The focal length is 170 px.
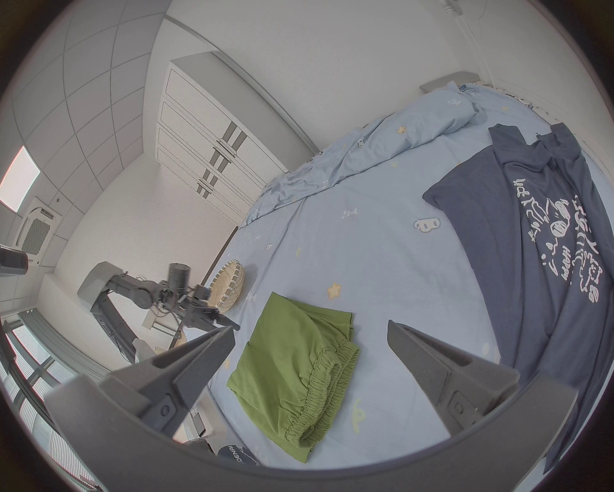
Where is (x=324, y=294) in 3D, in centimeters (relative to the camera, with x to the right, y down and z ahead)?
(4.0, 10.8, 36.3)

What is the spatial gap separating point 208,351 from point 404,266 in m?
0.31

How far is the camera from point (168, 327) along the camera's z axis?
251.2cm

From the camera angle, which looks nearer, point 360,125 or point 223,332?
point 223,332

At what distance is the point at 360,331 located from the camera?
25.6 centimetres

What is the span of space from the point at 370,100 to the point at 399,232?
4.701 feet

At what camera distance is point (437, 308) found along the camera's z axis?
0.637ft

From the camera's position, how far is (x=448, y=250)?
22.7cm

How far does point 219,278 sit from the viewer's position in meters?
0.79

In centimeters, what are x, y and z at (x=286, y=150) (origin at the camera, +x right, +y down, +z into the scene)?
(-18.4, -88.7, 140.5)

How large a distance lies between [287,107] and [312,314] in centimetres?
181.1

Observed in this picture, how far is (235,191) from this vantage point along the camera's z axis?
1.88m

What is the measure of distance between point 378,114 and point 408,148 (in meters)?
1.07

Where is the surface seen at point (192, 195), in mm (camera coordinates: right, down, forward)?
(-2329, -1041, 2929)

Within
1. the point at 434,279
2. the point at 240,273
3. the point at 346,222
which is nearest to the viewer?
the point at 434,279

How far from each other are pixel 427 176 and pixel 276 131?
1475 mm

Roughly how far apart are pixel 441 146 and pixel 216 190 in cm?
232.3

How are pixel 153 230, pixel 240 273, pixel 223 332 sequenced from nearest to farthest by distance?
1. pixel 223 332
2. pixel 240 273
3. pixel 153 230

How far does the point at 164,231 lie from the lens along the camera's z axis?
2.68 meters

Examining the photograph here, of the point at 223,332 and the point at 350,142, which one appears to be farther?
the point at 350,142

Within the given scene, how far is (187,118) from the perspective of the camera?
3.690ft

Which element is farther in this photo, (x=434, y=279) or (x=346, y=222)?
(x=346, y=222)

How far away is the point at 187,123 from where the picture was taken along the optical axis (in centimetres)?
117.2
